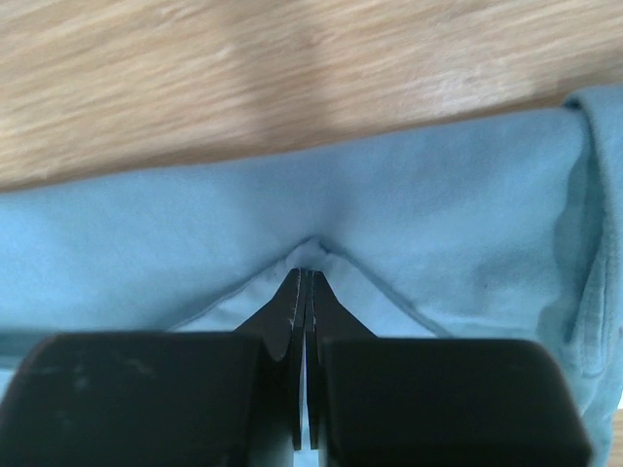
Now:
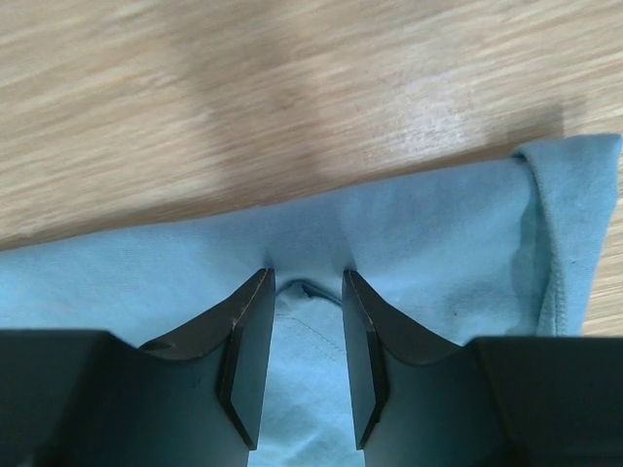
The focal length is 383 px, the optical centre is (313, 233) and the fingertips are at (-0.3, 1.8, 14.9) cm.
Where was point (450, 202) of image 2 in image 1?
[487, 153]
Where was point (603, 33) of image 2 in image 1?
out of view
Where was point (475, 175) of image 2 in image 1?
[519, 124]
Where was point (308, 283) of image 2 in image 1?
[325, 238]
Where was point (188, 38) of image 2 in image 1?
out of view
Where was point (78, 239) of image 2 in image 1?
[91, 182]
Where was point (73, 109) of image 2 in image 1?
[91, 42]
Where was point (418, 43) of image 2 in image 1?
out of view
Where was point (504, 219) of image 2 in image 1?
[550, 172]
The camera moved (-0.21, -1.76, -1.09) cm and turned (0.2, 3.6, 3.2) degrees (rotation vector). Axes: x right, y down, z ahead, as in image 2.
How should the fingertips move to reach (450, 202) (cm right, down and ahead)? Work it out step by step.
Match in image 1: (487, 153)
Lens distortion: small
With the camera's turn undone = (487, 153) rotated by (-0.2, -3.6, -3.2) degrees = (454, 148)
Disparity in y = 148 - 202 = -54 px
Pixels from centre = 148 - 233 = -85 px
Depth = (focal length * move down - pixels from centre * move ahead) / disparity = (383 * (-1.76) - (-85) * (-1.09)) / (-54) = (-674.08 - 92.65) / (-54) = -766.73 / (-54) = 14.2 cm
Right of the camera = (x - centre x) * depth / focal length = (450 - 313) * 14.2 / 383 = 5.1 cm
Down from the camera = (y - centre y) * depth / focal length = (202 - 233) * 14.2 / 383 = -1.1 cm
From the fingertips = (right, down, depth) - fingertips = (5.1, -1.1, 14.2) - (-0.3, 1.8, 14.9) = (5.4, -2.9, -0.7) cm
Would the fingertips close on that exact spot? no
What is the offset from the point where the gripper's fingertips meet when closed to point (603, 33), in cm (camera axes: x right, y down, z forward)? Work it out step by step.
Match in image 1: out of view, so can't triangulate
Estimated depth ≈ 13.2 cm
Right of the camera ≈ 10.1 cm
Down from the camera ≈ -7.0 cm
From the fingertips = (right, down, depth) - fingertips = (10.1, -7.0, 13.2) - (-0.3, 1.8, 14.9) = (10.4, -8.8, -1.7) cm
Would the fingertips close on that exact spot? no
